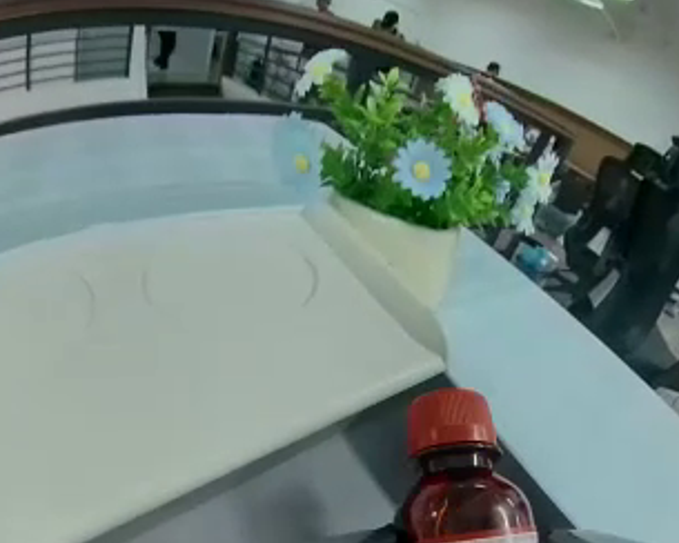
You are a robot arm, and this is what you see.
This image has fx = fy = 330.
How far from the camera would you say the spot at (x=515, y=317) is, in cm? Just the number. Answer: 32.7
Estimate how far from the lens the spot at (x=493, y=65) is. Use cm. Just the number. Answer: 469.9
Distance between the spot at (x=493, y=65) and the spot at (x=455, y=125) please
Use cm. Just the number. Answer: 583.5
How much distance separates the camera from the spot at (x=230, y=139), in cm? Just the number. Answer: 59.7
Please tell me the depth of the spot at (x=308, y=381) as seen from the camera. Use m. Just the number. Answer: 0.128
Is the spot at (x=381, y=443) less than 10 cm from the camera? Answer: no
